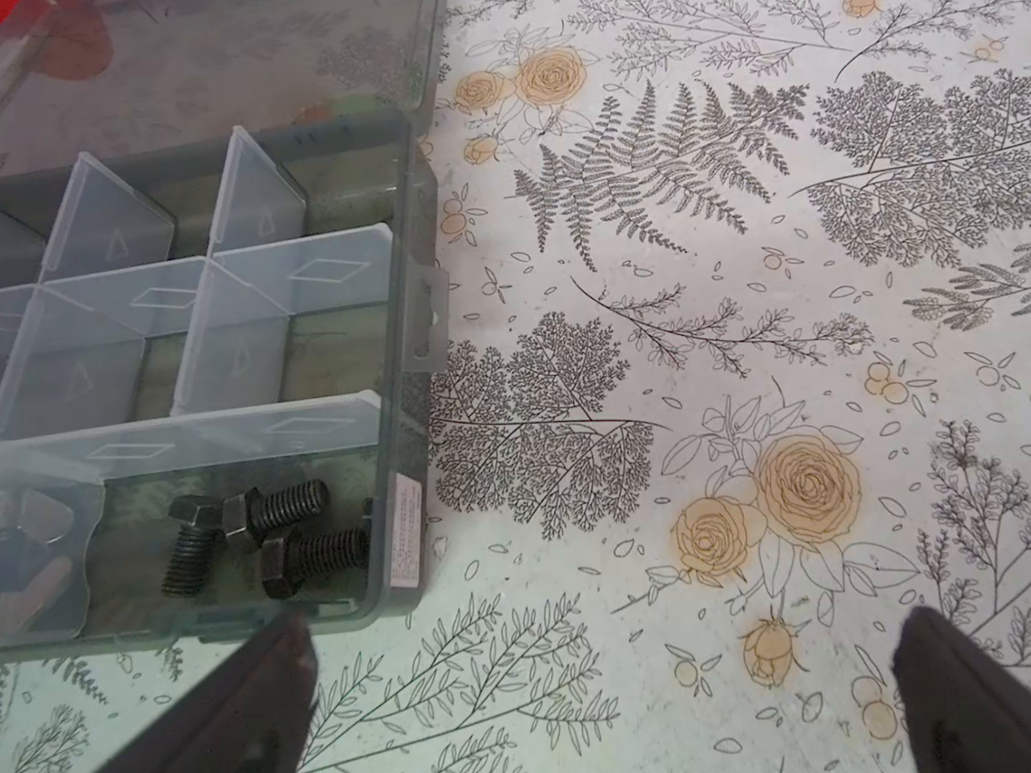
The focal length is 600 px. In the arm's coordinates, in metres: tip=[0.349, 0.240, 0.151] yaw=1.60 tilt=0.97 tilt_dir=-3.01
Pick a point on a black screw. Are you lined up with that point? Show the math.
Black screw: at (192, 509)
Going straight down, the gripper lands at: (656, 647)
Offset right in the picture: about -0.174 m
Offset up in the picture: about 0.044 m
Picture right, in the arm's axes = (cos(yaw), sin(yaw)) = (cos(1.60), sin(1.60)) = (-0.029, 1.000)
Picture up, in the arm's axes = (-sin(yaw), cos(yaw)) = (-1.000, -0.029)
Move = offset right * picture right + offset up * picture up = -0.174 * (-0.029, 1.000) + 0.044 * (-1.000, -0.029) = (-0.039, -0.175) m
New position = tip + move = (0.349, 0.240) + (-0.039, -0.175) = (0.310, 0.065) m
Distance to move = sqrt((-0.039)^2 + (-0.175)^2) = 0.179 m
Lined up (within 0.02 m)? 0.179 >= 0.02, so no
